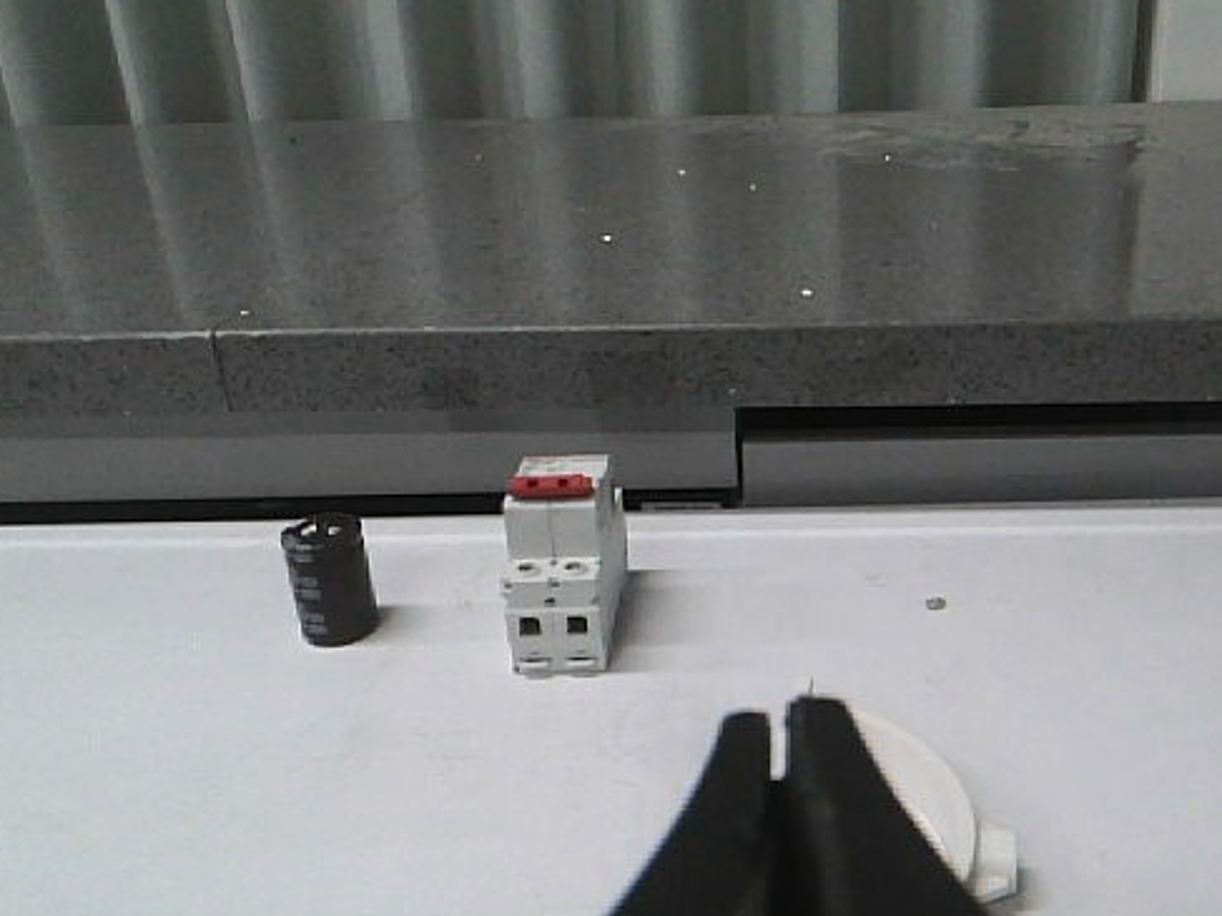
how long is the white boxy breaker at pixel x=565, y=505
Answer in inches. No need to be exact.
3
